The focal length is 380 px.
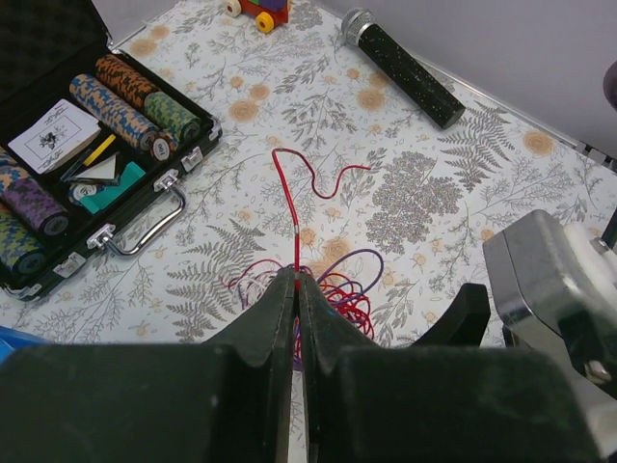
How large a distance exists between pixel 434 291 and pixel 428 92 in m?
0.271

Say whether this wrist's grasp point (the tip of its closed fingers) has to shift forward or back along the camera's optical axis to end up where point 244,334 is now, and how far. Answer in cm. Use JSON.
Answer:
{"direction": "back", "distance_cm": 6.5}

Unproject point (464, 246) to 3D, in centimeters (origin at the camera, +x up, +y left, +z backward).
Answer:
(-1.4, -19.6, -45.1)

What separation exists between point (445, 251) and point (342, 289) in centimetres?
13.4

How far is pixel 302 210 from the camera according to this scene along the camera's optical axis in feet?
1.529

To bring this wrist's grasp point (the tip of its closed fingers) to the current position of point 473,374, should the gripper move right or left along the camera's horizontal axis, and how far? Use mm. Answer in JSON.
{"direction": "right", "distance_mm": 16}

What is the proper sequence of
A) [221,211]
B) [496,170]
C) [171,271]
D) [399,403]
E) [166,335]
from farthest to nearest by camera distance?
1. [496,170]
2. [221,211]
3. [171,271]
4. [166,335]
5. [399,403]

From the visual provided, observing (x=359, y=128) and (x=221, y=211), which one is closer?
(x=221, y=211)

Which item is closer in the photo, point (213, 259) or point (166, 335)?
point (166, 335)

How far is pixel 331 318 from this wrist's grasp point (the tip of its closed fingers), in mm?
55

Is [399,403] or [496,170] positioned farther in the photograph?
[496,170]

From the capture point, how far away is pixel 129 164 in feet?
1.467

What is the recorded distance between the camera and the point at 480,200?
1.569ft

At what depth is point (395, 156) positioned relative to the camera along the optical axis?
50.2cm

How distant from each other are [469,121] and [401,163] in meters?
0.129

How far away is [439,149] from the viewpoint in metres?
0.509

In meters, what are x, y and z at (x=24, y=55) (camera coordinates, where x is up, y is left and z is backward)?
(0.221, 0.341, -0.461)

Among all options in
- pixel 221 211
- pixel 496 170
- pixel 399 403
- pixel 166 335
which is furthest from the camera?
pixel 496 170

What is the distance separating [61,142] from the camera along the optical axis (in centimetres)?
46.4

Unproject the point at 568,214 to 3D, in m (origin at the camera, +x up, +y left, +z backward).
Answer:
(0.026, -0.339, -0.474)

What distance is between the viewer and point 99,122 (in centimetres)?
48.2

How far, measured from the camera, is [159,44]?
1.892 ft

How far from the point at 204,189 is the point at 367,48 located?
0.314 meters

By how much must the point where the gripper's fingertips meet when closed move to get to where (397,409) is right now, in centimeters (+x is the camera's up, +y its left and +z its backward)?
(0.2, -1.0, 11.6)

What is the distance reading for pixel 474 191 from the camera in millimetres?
484

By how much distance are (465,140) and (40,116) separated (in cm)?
56.2

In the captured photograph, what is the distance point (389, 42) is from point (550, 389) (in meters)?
0.591
